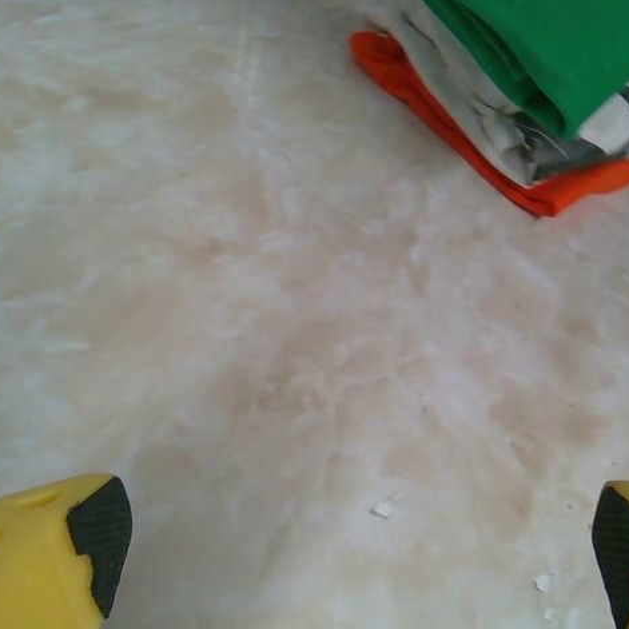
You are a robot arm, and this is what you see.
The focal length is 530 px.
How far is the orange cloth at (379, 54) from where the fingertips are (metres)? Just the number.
0.399
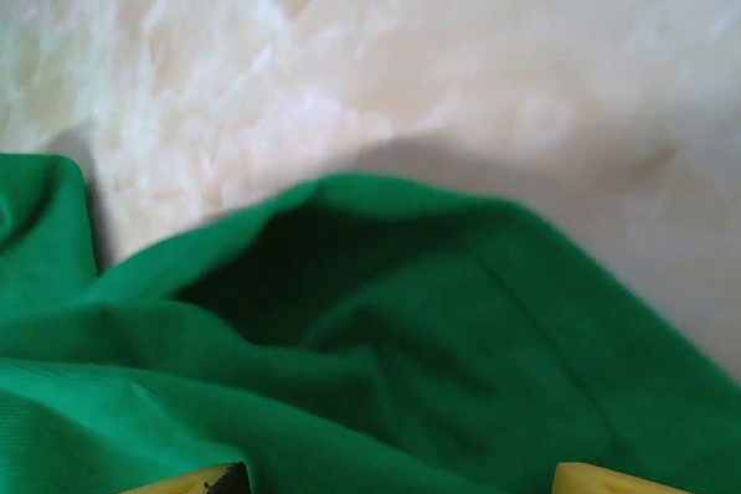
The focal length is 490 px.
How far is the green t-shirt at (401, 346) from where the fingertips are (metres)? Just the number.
0.043
